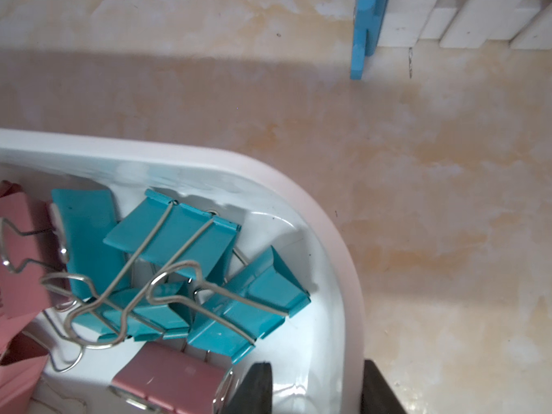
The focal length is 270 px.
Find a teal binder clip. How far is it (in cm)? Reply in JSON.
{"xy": [185, 218], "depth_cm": 13.3}
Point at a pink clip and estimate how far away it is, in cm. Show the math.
Location: (164, 378)
Opposite edges: (131, 360), (212, 400)
Span in pixels = √((212 - 131)² + (400 - 360)²) = 90 px
Physical span ≈ 4.7 cm
Depth = focal length × physical span / span in pixels = 270 × 4.7 / 90 = 14.1 cm
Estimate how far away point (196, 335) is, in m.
0.134
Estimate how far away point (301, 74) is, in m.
0.150
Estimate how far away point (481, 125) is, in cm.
14.2
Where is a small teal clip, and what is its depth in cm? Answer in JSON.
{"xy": [264, 283], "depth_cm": 12.6}
